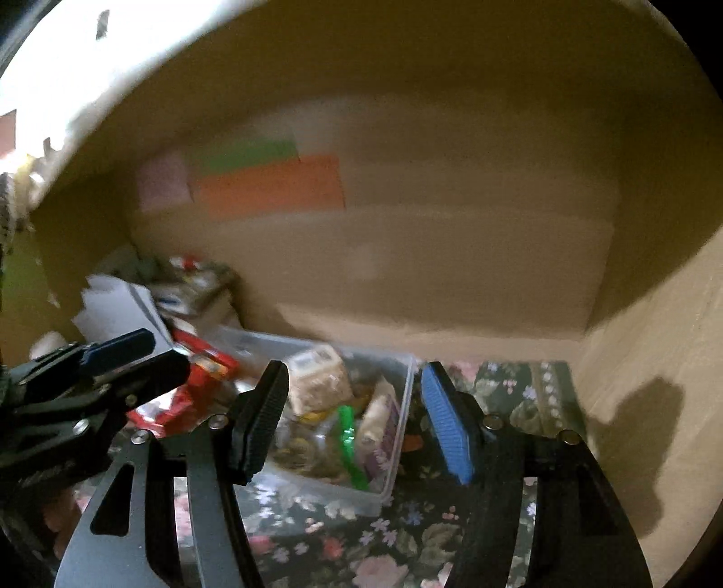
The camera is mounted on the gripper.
Which is the far one, the green clip at (350,443) or pixel (586,333)?
=> Pixel (586,333) is more distant.
Depth to pixel (370,310), please. In mm, please.
=> About 367 millimetres.
Which object, pixel (490,113) or pixel (562,293), has more distance to the camera?
=> Pixel (562,293) is the more distant one.
Work out how far pixel (345,467) is from the camera's viewpoint. In mm, please.
=> Close to 183 millimetres.
At what distance from the camera does pixel (294,225) appear (mm)?
=> It's 330 millimetres away.
